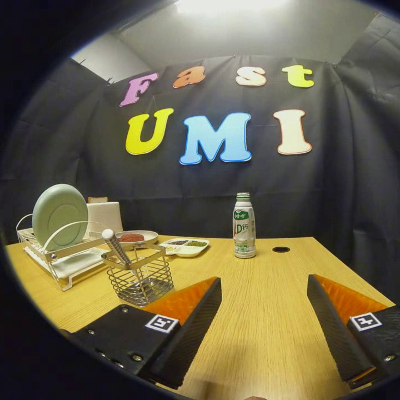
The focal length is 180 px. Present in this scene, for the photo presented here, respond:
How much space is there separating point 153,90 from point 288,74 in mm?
859

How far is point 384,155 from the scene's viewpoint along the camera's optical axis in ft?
1.391

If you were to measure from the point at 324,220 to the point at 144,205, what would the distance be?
2.846 ft

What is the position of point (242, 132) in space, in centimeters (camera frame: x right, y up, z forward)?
(17.7, 37.0, 79.1)

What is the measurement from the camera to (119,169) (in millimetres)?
991

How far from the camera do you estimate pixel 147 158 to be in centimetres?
93.2

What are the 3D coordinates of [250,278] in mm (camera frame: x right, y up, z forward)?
(95, -188, 338)

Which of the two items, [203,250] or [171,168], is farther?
[171,168]

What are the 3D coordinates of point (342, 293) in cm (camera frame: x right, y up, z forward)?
(8.9, -7.5, 7.9)

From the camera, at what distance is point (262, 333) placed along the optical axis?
161 mm

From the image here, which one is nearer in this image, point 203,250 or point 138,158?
point 203,250

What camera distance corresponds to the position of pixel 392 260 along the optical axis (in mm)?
335

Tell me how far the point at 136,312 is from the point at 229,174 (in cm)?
75.8

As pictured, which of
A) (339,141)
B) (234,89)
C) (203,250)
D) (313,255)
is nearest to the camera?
(313,255)

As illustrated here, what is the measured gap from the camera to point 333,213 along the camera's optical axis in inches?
25.28

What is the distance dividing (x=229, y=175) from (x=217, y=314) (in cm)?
66.5

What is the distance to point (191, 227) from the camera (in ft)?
2.721

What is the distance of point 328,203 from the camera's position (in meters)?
0.651

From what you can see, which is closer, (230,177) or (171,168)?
(230,177)

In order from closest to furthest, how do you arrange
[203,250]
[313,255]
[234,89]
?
[313,255] → [203,250] → [234,89]

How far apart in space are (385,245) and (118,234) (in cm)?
112.1

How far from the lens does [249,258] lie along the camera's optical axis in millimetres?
467

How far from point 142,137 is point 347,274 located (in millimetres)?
1119
